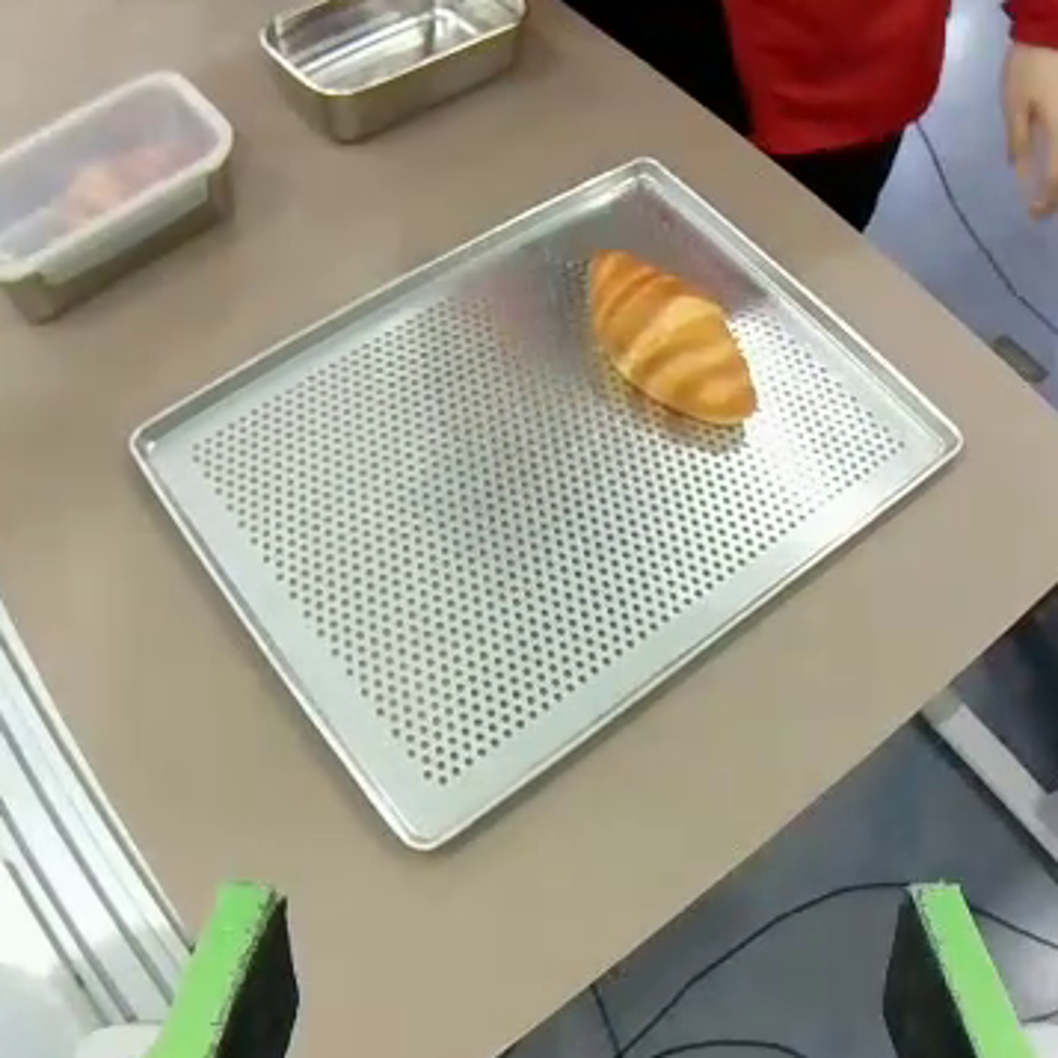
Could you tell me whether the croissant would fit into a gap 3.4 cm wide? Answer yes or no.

no

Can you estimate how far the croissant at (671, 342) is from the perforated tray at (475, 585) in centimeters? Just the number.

17.9

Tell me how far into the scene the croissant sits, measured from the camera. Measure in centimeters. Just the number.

60.4

